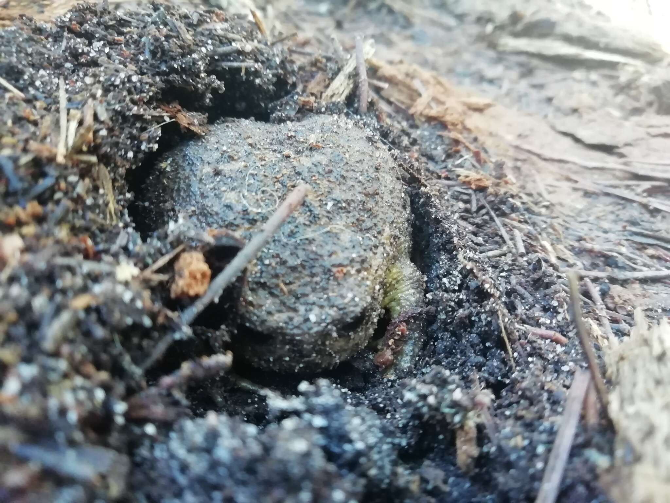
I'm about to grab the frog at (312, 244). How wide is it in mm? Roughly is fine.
36
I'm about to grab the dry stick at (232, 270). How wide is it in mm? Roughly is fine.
2
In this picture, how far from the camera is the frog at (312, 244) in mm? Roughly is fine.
97
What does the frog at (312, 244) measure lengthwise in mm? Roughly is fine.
52
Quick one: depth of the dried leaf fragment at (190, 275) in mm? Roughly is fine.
83
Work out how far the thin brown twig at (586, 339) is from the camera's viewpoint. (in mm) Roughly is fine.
83
